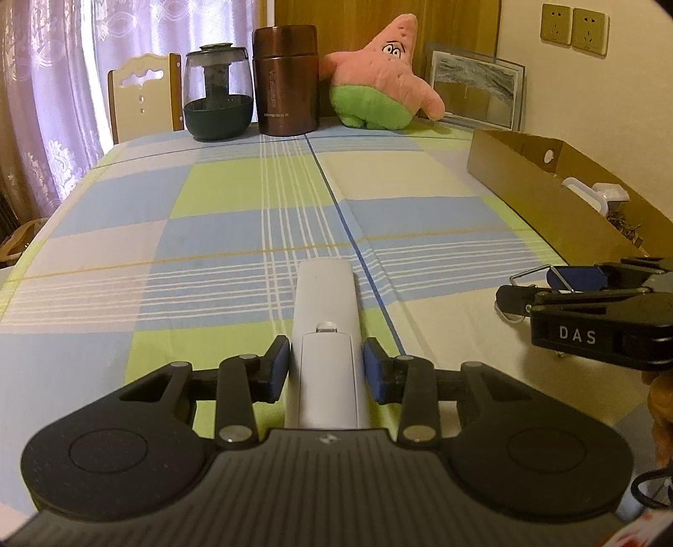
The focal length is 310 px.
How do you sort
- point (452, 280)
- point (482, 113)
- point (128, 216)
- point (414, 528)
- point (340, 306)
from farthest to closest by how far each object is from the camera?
point (482, 113), point (128, 216), point (452, 280), point (340, 306), point (414, 528)

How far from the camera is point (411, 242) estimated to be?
0.879ft

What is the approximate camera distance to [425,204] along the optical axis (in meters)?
0.319

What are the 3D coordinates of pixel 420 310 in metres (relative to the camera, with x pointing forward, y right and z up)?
(0.209, 0.064, -0.030)

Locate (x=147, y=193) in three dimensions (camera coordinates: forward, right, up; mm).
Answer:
(337, -223, 92)

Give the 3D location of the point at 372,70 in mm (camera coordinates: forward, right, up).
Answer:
(433, 74, 319)

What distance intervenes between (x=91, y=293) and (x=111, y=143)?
4.416ft

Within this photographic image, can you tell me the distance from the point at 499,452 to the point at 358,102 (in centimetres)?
52.3

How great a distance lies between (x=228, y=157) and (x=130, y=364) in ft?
1.108

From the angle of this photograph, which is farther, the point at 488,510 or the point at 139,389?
the point at 139,389

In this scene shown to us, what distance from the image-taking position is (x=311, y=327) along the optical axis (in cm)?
15.9

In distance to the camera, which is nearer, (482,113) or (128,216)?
(128,216)

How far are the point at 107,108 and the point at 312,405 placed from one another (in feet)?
5.092

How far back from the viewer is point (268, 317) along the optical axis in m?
0.203

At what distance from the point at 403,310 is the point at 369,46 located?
0.498m

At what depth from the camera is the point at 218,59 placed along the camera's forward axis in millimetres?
399

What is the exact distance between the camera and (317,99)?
0.489m

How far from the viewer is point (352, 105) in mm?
480

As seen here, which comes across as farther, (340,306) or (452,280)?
(452,280)

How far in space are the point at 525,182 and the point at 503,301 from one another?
0.598ft

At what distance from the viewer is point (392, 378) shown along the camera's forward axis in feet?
0.331

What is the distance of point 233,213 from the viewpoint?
30.2 cm

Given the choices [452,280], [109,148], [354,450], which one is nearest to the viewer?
[354,450]
